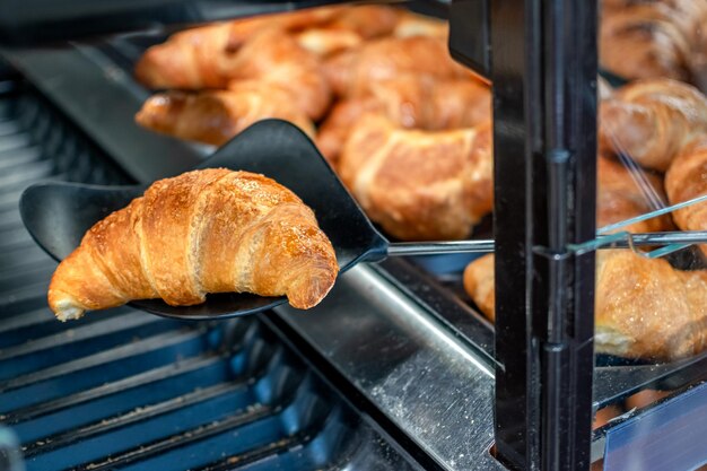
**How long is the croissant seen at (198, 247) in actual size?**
0.135 meters.

